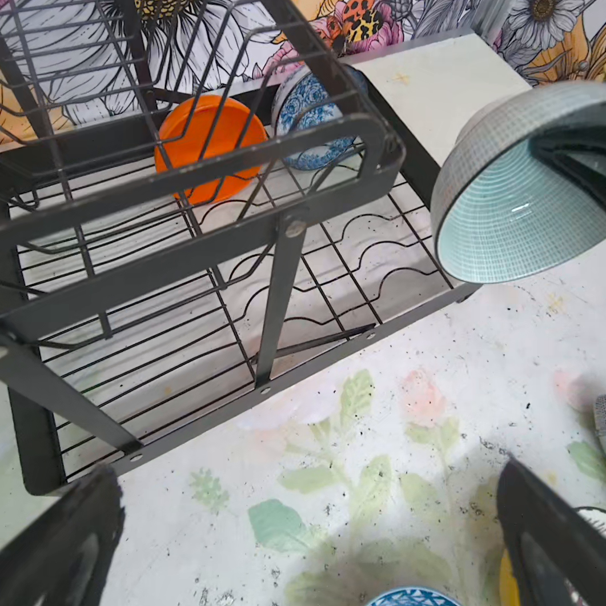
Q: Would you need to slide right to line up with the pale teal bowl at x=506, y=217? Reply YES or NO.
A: YES
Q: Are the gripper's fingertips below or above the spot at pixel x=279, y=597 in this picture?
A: In the picture, the gripper's fingertips are above the spot at pixel x=279, y=597.
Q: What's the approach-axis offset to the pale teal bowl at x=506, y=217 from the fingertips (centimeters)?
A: Projected onto the approach axis, the distance from the fingertips to the pale teal bowl at x=506, y=217 comes to 15.8 centimeters.
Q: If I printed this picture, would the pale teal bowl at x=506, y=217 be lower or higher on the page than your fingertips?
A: The pale teal bowl at x=506, y=217 is higher in the picture.
